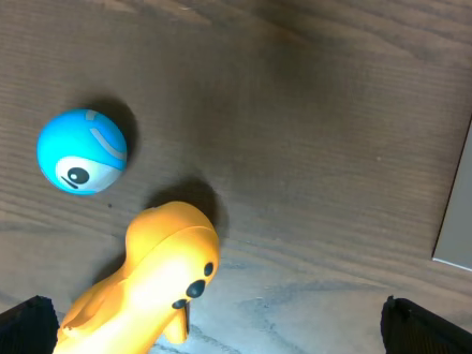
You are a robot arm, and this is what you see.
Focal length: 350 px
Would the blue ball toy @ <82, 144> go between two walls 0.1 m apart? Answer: Yes
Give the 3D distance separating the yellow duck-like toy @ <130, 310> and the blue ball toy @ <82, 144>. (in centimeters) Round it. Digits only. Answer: 11
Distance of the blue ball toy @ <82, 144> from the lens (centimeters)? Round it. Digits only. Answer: 22
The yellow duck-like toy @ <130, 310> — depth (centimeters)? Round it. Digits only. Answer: 21
